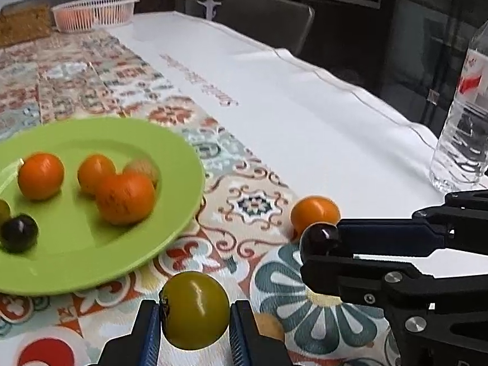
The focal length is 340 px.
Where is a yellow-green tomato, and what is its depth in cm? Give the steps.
Location: (193, 298)
Edges: (192, 272), (198, 348)
Size in the image = √((198 − 192)² + (348 − 272)²) = 76 px
Real size ≈ 2.8 cm
Distance from the camera = focal length × real size / size in the image = 340 × 2.8 / 76 = 12.5 cm
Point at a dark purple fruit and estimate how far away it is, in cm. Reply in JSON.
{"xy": [19, 232], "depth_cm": 20.7}
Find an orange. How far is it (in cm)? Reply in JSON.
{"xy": [41, 174], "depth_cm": 24.2}
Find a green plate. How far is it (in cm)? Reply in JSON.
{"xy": [79, 253], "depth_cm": 21.5}
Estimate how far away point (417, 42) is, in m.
1.122
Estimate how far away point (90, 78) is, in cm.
49.6
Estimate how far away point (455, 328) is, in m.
0.079
